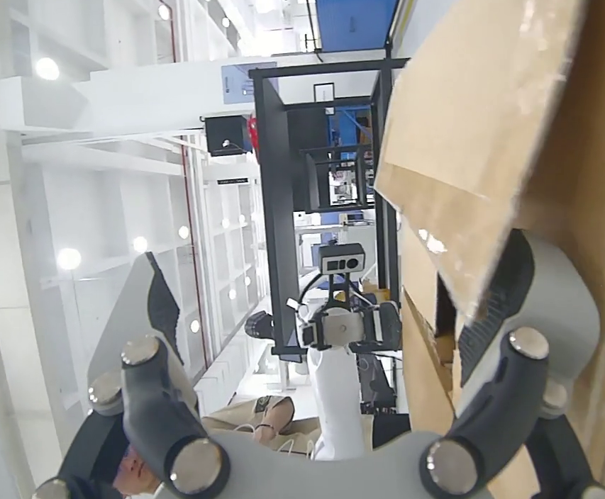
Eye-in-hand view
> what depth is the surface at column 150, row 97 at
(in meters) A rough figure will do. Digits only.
4.25
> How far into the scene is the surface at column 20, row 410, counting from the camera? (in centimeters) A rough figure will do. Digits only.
390
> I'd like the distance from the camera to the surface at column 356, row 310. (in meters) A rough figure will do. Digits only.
0.46
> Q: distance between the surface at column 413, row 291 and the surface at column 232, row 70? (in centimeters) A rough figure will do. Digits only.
445
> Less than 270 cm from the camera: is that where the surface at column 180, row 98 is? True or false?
false
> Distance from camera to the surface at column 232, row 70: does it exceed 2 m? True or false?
true
